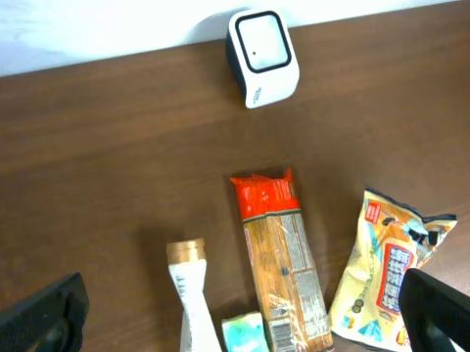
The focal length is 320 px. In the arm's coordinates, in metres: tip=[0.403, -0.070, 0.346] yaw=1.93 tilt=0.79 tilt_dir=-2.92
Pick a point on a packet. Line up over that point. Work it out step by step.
Packet: at (280, 255)
Where the gripper would land: (207, 285)
Offset right in the image: about 0.092 m
Offset up in the image: about 0.038 m
Image right, in the arm's axes = (cos(yaw), sin(yaw)) = (cos(1.93), sin(1.93)) = (-0.352, 0.936)
Image up, in the arm's axes = (-sin(yaw), cos(yaw)) = (-0.936, -0.352)
Move = offset right * image right + offset up * image up = 0.092 * (-0.352, 0.936) + 0.038 * (-0.936, -0.352) = (-0.068, 0.073) m
Target = tip + move = (0.403, -0.070) + (-0.068, 0.073) = (0.335, 0.003) m
Distance to move = sqrt((-0.068)^2 + 0.073^2) = 0.100 m
Lined up to begin with (within 0.02 m)? 0.100 >= 0.02, so no
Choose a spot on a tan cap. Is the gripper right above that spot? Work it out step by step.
Tan cap: at (184, 250)
Where the gripper would land: (207, 285)
Offset right in the image: about -0.031 m
Offset up in the image: about 0.039 m
Image right, in the arm's axes = (cos(yaw), sin(yaw)) = (cos(1.93), sin(1.93)) = (-0.352, 0.936)
Image up, in the arm's axes = (-sin(yaw), cos(yaw)) = (-0.936, -0.352)
Move = offset right * image right + offset up * image up = -0.031 * (-0.352, 0.936) + 0.039 * (-0.936, -0.352) = (-0.026, -0.043) m
Target = tip + move = (0.403, -0.070) + (-0.026, -0.043) = (0.377, -0.113) m
Distance to move = sqrt((-0.026)^2 + (-0.043)^2) = 0.050 m
Lined up (within 0.02 m)? 0.050 >= 0.02, so no
